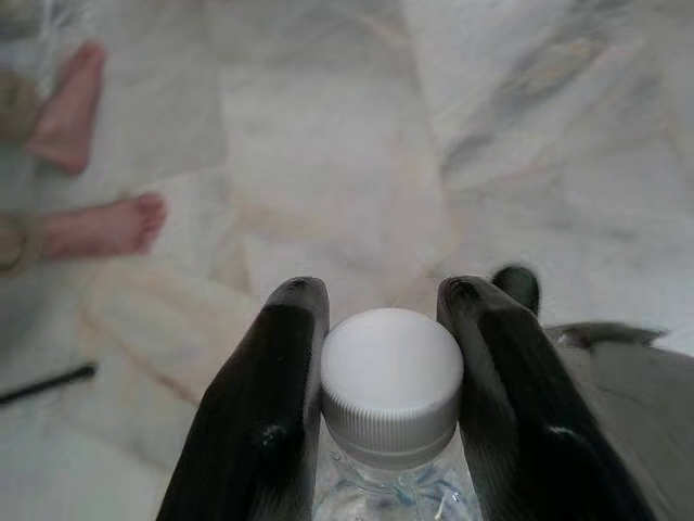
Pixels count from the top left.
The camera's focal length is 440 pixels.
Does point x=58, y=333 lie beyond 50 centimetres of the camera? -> Yes
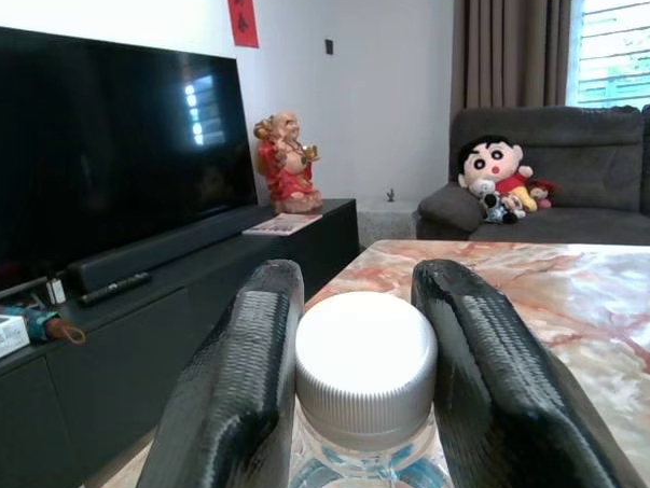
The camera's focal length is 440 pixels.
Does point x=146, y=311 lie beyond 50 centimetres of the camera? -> Yes
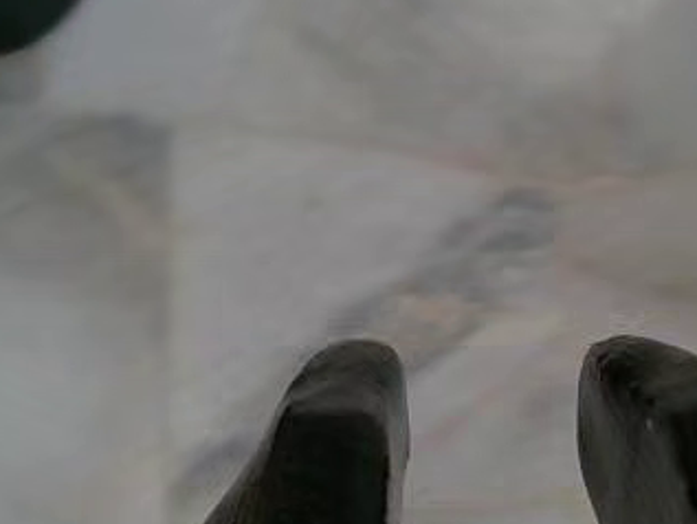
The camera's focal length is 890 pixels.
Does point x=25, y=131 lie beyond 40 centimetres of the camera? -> Yes
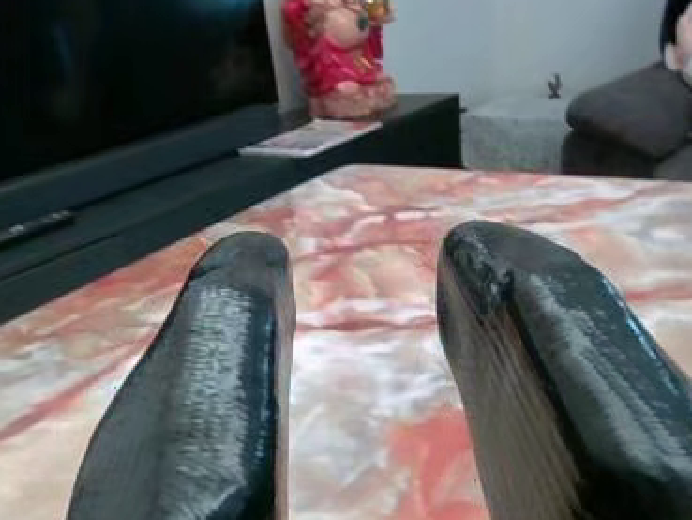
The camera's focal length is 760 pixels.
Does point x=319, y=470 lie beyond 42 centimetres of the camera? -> No
